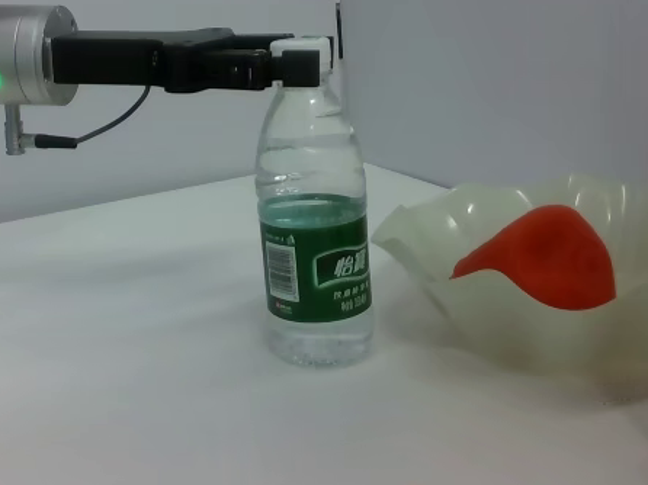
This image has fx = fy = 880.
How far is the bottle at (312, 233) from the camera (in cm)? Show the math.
Actual size ~ 17.6 cm
Edges: (302, 40), (320, 364)
Size in the image = sqrt((320 - 302)**2 + (364 - 40)**2) = 324 px
Depth = focal length * actual size / size in the image = 880 * 17.6 / 324 = 47.8 cm
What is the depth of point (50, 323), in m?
0.584
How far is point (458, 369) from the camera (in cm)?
47.0
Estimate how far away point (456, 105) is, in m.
0.788
